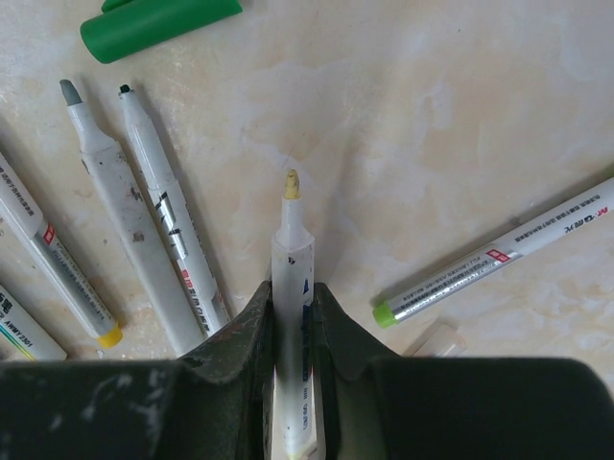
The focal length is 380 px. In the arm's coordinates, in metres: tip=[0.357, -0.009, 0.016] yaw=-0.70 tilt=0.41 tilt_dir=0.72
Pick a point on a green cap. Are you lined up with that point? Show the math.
Green cap: at (382, 313)
Going straight down, the gripper lands at: (297, 284)
Gap right in the image ≈ 0.034 m
Gap up in the image ≈ -0.012 m
Image right, in the arm's axes = (cos(yaw), sin(yaw)) = (cos(-0.70), sin(-0.70)) = (0.765, -0.644)
Image up, in the arm's axes = (-sin(yaw), cos(yaw)) = (0.644, 0.765)
Move = gap right × image right + gap up × image up = 0.034 × (0.765, -0.644) + (-0.012) × (0.644, 0.765) = (0.018, -0.031) m
Goal = tip + move = (0.357, -0.009) + (0.018, -0.031) = (0.375, -0.040) m
Length of the move = √(0.018² + (-0.031)²) = 0.036 m
Lined up (within 0.02 m)? 0.036 ≥ 0.02, so no
